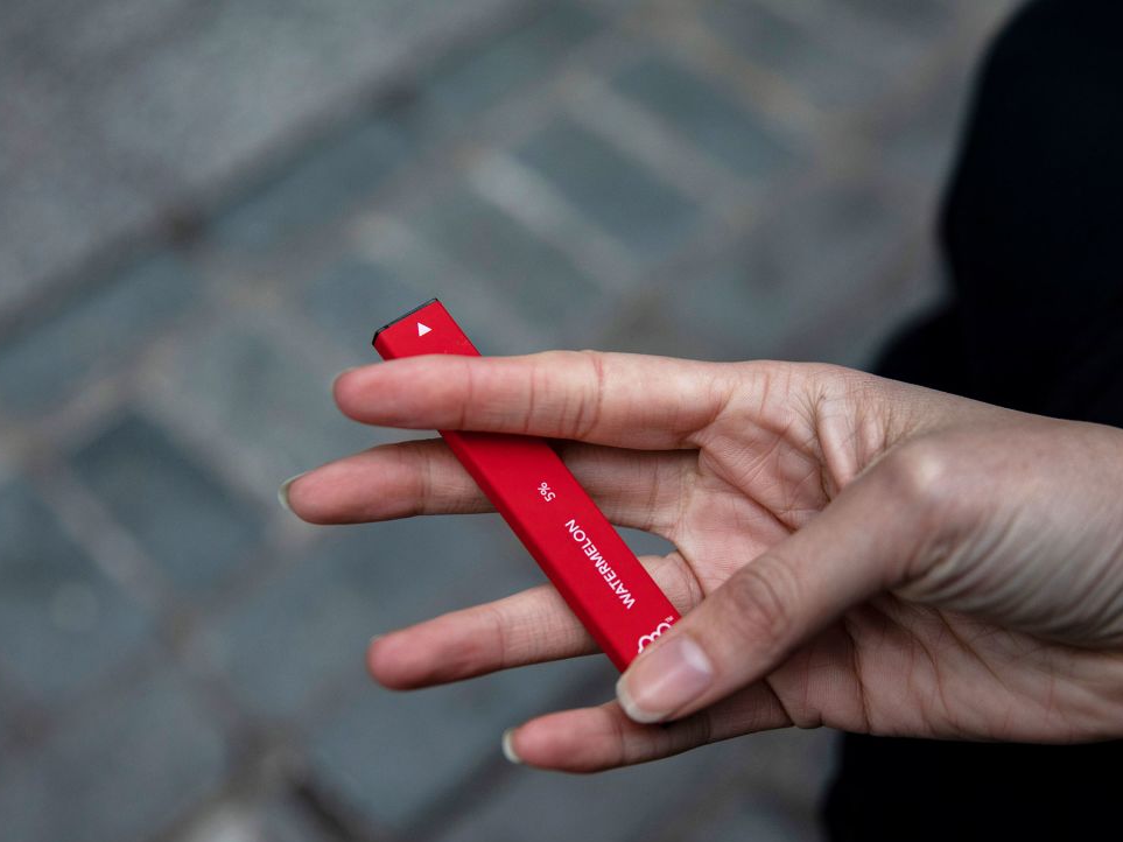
### How far should the jaws open to grab the red vape device @ (x=546, y=510)? Reply in plain English.
The breadth of the red vape device @ (x=546, y=510) is about 1.5 cm.

